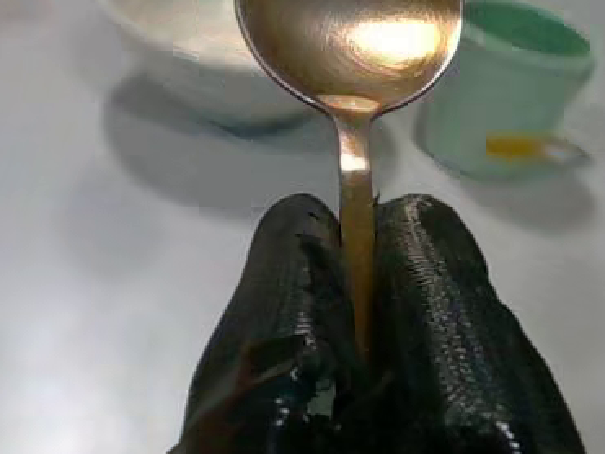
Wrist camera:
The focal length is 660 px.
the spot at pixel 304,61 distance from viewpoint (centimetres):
12.3
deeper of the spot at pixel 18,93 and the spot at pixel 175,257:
spot at pixel 18,93
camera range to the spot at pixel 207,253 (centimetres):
28.9
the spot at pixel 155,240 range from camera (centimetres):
28.9
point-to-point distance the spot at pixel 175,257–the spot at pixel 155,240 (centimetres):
1.2
